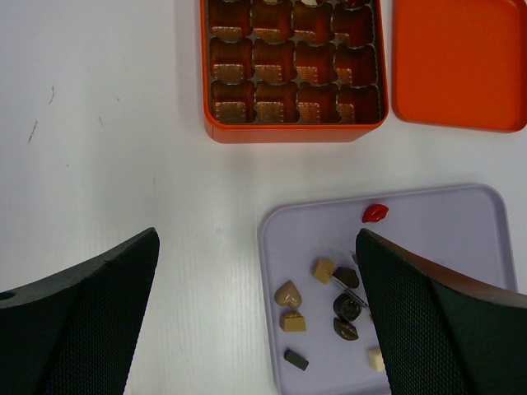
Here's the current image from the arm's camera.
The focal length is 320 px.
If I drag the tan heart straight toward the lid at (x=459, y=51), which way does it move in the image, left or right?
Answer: right
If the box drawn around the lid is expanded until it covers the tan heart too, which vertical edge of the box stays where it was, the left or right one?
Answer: right
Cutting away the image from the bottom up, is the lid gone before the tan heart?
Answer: no
